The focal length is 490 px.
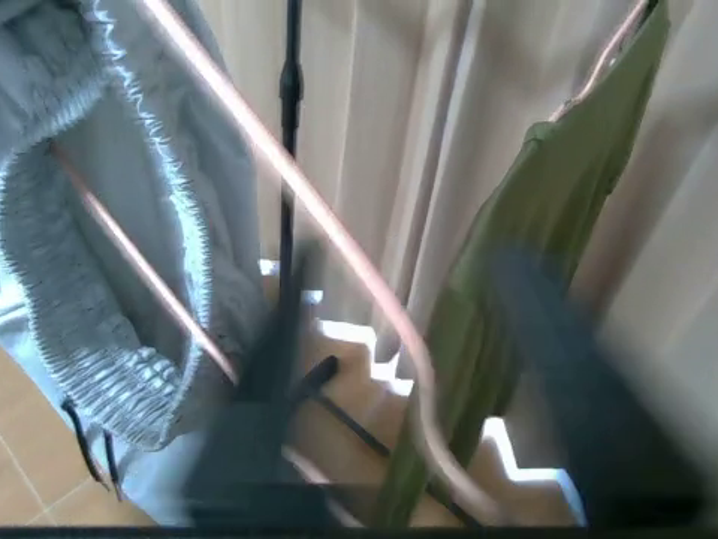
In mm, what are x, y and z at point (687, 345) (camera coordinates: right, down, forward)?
(501, 115, 724)

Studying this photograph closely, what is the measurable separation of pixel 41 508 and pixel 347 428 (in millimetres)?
647

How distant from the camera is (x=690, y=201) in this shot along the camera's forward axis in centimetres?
60.8

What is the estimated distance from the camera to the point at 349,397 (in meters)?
1.132

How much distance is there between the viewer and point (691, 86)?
0.538m

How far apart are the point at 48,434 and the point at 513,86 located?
1.210 meters

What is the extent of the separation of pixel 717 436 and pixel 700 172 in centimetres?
46.8

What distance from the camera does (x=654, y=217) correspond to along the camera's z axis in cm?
64.8

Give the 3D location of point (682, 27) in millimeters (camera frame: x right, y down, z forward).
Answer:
(351, -262, 513)

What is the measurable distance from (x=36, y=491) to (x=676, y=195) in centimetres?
129.6

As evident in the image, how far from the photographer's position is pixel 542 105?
68.2 cm

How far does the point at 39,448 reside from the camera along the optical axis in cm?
110.2

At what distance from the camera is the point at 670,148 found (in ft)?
1.926

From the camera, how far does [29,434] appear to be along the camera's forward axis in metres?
1.124

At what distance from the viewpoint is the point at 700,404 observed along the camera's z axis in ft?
2.502

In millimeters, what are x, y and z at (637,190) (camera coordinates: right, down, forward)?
(374, -106, 640)
